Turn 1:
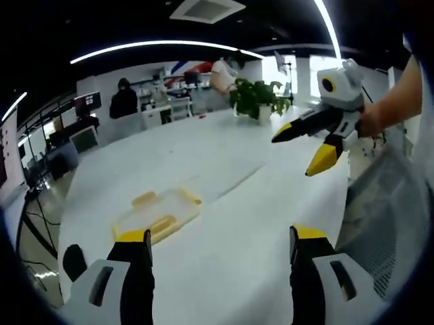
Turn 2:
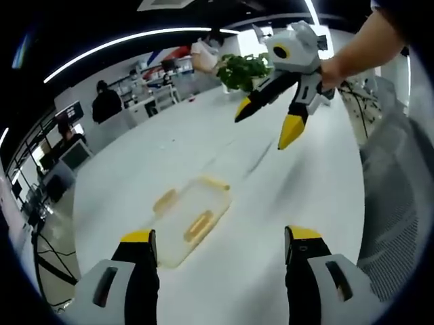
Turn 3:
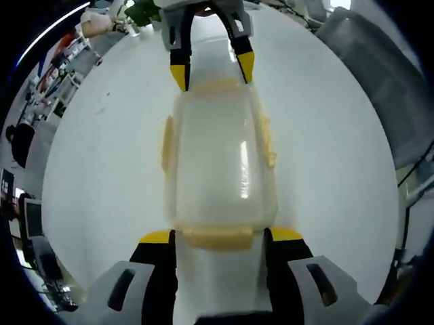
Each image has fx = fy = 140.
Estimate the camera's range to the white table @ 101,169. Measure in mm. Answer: 176
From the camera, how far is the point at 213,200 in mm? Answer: 136
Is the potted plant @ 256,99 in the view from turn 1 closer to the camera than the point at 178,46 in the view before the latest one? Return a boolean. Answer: True
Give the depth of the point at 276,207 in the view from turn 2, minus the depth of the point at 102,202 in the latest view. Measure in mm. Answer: 65
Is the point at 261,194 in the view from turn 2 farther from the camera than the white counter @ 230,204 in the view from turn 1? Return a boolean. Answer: False
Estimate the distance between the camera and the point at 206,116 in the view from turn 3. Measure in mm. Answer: 168
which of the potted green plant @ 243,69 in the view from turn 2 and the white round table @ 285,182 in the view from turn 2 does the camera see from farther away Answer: potted green plant
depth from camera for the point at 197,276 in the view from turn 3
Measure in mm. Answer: 113
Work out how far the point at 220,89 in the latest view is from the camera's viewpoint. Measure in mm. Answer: 180
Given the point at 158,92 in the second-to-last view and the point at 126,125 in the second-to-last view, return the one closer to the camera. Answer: point at 126,125 in the second-to-last view
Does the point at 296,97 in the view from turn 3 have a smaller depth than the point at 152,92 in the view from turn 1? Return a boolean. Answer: True
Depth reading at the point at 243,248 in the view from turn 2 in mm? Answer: 181
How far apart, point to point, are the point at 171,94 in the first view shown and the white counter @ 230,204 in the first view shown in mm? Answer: 4980
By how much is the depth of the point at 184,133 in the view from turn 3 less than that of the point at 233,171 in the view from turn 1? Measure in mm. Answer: 229
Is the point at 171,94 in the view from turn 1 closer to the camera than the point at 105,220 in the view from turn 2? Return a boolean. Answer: False
